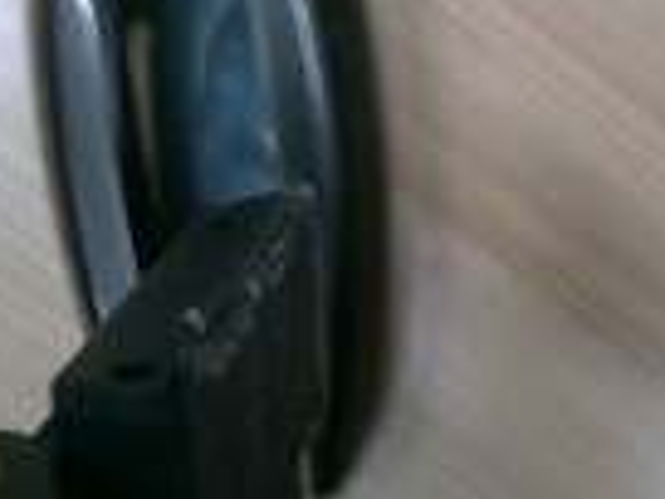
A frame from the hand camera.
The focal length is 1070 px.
How far back from the lens is the black fob at (212, 36)? Answer in inches. Leave out the unit.
5.1

How far back from the lens is the spot at (334, 340)? Answer in inches. Leave out the unit.
5.5

How far back from the lens is the spot at (61, 457)? Answer in inches. Leave out the unit.
2.9

How far back from the lens is the spot at (237, 36)? Answer in inches. Leave out the unit.
5.1

